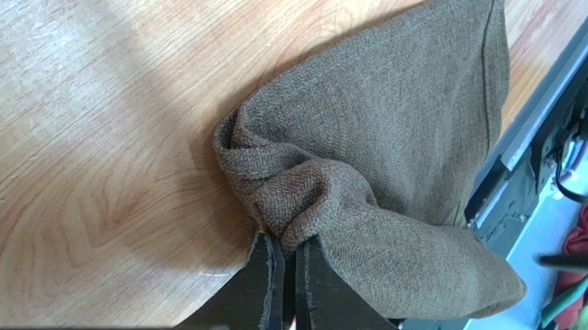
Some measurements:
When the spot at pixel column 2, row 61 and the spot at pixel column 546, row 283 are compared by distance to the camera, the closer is the spot at pixel column 2, row 61.
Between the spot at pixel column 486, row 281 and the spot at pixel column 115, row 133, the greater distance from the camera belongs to the spot at pixel column 486, row 281.
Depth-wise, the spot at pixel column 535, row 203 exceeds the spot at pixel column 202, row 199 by 32 centimetres.
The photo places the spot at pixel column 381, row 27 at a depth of 19 centimetres.
